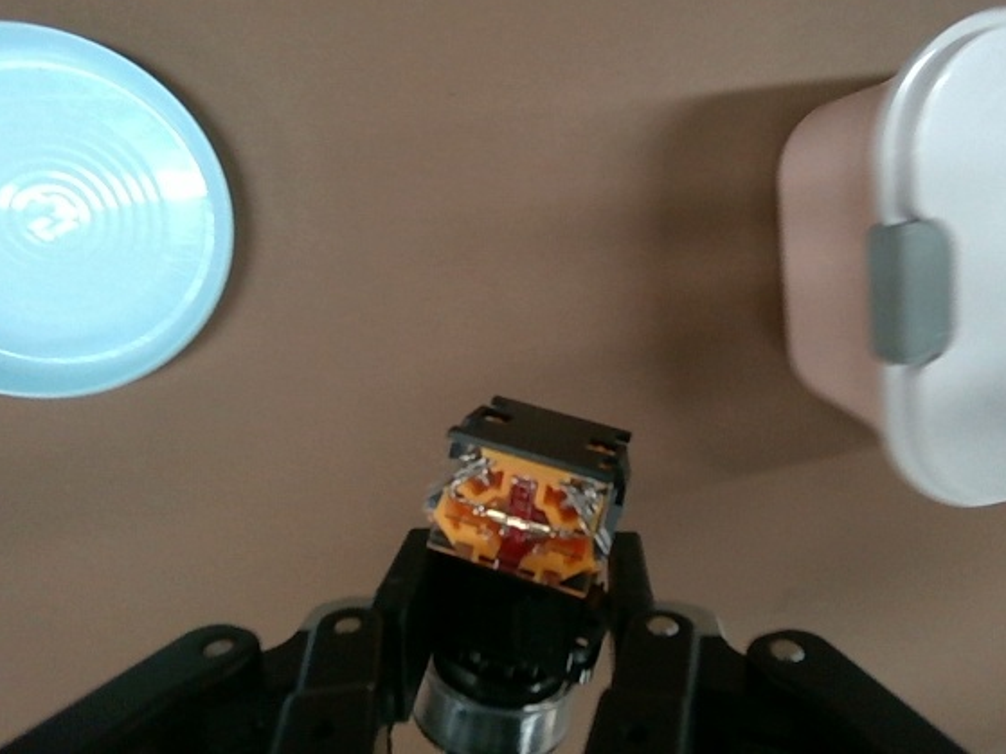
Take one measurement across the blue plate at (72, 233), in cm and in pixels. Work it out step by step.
Actual size ≈ 17.5 cm
Edges: (109, 49), (109, 389)
Size in pixels = 389 - 49 = 340 px
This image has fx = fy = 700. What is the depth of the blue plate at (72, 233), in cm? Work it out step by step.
Distance from the camera = focal length · actual size / size in pixels = 700 · 17.5 / 340 = 36.0 cm
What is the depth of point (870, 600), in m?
0.534
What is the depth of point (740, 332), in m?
0.468
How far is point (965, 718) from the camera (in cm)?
58.0
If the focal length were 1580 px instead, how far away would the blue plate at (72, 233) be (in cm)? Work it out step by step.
Distance from the camera = focal length · actual size / size in pixels = 1580 · 17.5 / 340 = 81.3 cm
